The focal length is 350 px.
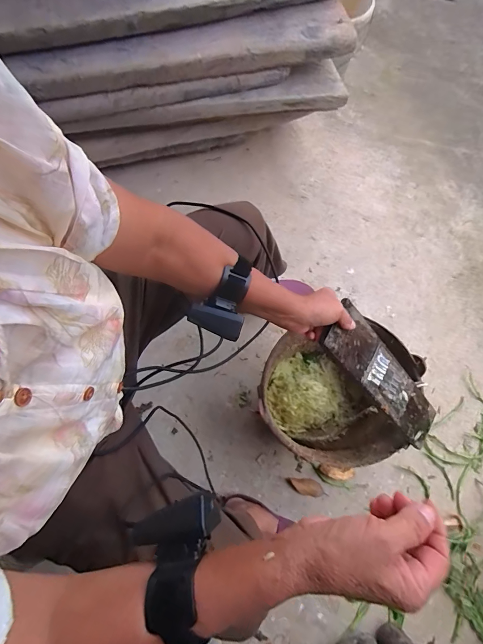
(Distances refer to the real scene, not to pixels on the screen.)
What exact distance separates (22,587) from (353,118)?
4.648 feet

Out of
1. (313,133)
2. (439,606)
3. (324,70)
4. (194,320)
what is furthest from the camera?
(313,133)

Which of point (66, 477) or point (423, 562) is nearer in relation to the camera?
point (423, 562)

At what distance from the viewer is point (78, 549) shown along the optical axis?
37.1cm

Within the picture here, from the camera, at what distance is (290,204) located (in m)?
1.090

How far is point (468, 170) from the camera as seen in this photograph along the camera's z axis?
117.6 cm

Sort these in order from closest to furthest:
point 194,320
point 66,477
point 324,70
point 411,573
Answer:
point 411,573 → point 66,477 → point 194,320 → point 324,70

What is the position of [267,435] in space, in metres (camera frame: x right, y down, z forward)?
(0.066, 0.287, 0.876)

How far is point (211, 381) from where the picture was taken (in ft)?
2.971

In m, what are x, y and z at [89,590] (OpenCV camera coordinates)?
(-0.118, 0.208, 0.270)

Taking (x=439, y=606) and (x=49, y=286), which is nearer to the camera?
(x=49, y=286)

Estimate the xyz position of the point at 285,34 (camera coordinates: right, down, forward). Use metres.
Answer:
(0.103, -0.675, 0.815)

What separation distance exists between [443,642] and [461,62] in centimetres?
183.7

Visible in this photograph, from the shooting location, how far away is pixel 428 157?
46.32 inches

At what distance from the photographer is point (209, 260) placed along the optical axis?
1.335ft

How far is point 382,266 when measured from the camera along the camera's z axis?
104.0 centimetres

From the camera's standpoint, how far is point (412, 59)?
1.330 meters

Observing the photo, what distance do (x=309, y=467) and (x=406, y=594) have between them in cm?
66.9

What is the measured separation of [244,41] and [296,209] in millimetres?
448

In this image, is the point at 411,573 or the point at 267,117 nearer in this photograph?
the point at 411,573

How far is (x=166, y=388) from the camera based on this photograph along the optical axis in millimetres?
875

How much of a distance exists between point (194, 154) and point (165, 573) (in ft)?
3.601

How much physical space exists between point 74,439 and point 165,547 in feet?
0.387
